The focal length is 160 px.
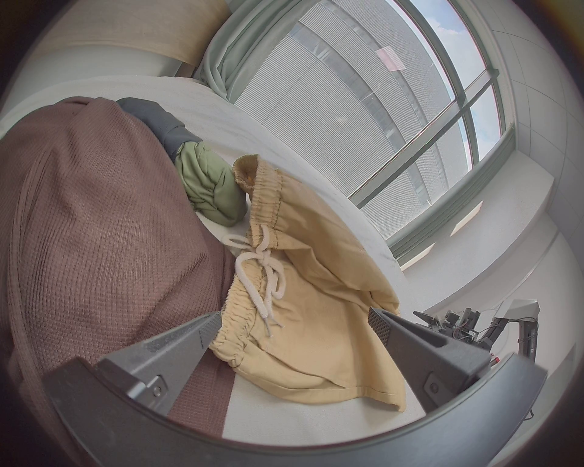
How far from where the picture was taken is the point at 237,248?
17.7 centimetres

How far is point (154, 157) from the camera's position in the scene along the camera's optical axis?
11.8cm

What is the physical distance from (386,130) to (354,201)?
699 mm

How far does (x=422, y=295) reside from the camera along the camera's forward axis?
1.458m

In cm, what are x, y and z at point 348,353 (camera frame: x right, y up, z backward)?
(8.1, -17.2, -18.5)

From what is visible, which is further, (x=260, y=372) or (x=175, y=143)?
(x=175, y=143)

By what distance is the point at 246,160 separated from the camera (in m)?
0.195

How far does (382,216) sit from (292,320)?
1679mm

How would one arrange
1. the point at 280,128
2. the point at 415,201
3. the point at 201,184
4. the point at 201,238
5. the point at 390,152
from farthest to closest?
the point at 415,201, the point at 390,152, the point at 280,128, the point at 201,184, the point at 201,238

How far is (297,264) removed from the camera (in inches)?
8.03

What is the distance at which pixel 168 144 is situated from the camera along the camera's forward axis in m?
0.139

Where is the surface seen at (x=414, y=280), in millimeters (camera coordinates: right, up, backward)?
(1536, -592, -1617)

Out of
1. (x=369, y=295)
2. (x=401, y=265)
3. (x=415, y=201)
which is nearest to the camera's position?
(x=369, y=295)

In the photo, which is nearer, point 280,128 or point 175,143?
point 175,143

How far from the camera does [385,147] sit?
115.5 centimetres

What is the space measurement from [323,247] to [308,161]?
119.9 centimetres

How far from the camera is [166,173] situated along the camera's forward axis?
127 millimetres

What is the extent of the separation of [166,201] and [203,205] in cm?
6.0

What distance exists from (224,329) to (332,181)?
1422 millimetres

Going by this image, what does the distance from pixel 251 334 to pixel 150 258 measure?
0.308 feet

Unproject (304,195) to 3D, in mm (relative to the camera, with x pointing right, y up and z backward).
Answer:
(14, 41, -168)

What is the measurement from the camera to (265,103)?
879 mm
